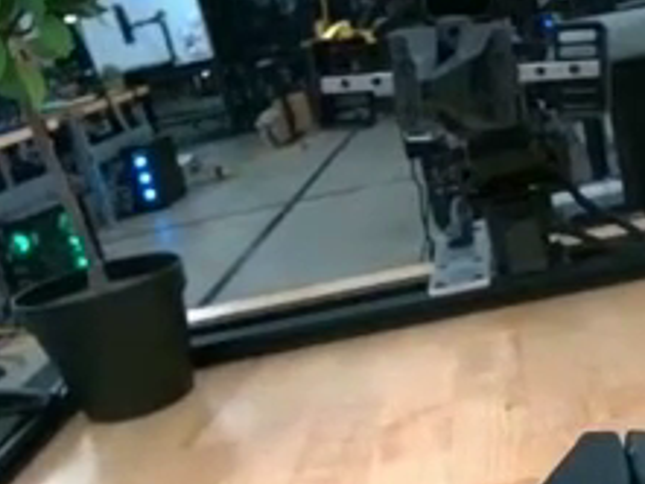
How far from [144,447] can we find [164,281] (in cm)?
12.5

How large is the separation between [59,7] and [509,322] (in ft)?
1.22

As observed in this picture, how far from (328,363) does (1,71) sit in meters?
0.30

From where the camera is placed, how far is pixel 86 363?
724mm

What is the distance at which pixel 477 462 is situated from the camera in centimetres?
51.9

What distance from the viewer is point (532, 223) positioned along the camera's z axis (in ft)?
2.45

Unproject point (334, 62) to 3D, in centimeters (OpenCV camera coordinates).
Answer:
(1.0, -11.1, 61.4)

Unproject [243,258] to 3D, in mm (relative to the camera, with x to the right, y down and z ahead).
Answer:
(-279, 68, 3753)

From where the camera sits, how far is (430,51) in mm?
580

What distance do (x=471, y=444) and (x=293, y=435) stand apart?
0.452ft

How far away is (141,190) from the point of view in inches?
199.14

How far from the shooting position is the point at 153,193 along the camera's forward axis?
5067 millimetres

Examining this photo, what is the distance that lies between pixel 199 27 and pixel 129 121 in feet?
1.98

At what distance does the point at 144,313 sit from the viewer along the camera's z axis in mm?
724

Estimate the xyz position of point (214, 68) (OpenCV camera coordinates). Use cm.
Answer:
(-51.8, -88.1, 520.2)

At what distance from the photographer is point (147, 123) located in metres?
5.27

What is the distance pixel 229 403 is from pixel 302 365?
6.7cm

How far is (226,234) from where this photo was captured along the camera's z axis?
4.21m
